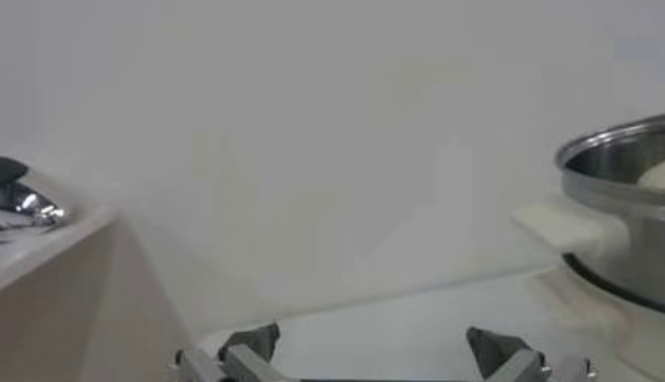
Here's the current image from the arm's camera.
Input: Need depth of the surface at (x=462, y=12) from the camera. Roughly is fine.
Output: 0.59m
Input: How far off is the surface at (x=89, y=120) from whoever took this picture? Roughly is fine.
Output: 0.65m
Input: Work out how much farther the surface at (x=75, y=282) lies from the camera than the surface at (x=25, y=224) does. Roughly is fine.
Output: 0.11m
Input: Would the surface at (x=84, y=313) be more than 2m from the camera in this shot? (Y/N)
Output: N
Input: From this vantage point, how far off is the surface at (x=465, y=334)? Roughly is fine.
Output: 0.55m
